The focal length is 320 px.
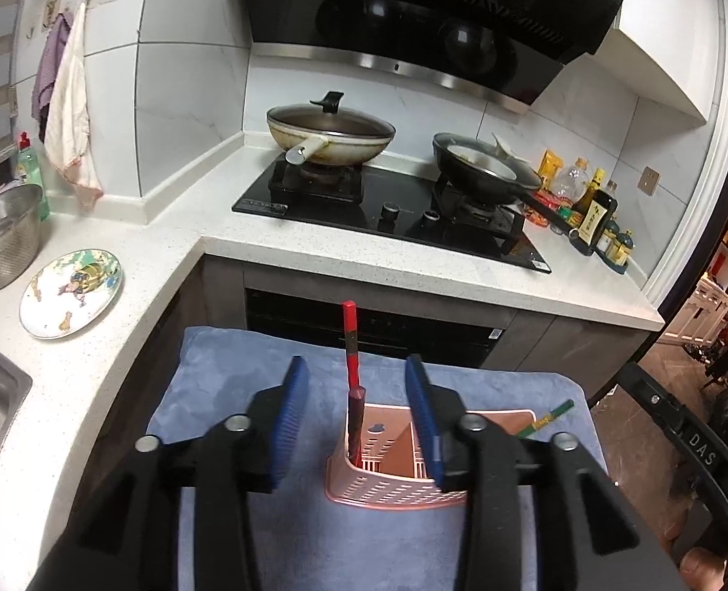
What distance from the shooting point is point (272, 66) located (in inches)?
30.37

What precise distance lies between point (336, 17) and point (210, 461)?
93.1 cm

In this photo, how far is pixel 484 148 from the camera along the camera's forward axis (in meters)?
0.808

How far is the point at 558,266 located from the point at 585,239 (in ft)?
0.822

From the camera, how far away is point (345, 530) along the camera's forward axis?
0.902 feet

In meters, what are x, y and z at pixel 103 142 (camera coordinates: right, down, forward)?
(-0.486, -0.280, 0.385)

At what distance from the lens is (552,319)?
0.662m

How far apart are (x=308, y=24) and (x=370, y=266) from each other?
700 millimetres

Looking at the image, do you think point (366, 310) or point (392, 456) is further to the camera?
point (366, 310)

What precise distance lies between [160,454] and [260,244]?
19.77 inches

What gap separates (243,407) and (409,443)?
211 millimetres

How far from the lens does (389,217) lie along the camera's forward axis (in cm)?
65.3

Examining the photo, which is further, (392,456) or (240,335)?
(240,335)

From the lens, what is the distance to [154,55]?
337 millimetres

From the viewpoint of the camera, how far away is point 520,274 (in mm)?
645

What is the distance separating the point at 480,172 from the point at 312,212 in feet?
1.277

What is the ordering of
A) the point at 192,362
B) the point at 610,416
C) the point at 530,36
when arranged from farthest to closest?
the point at 610,416 > the point at 530,36 > the point at 192,362

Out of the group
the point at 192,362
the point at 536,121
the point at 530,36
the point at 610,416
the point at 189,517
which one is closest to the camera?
the point at 189,517

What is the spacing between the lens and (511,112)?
2.780 ft

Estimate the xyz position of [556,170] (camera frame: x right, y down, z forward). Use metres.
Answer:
(0.708, -0.443, 0.929)

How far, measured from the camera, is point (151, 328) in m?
0.379

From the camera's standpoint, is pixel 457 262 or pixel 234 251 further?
pixel 457 262

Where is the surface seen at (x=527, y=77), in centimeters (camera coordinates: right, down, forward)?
(48.5, -62.6, 66.2)
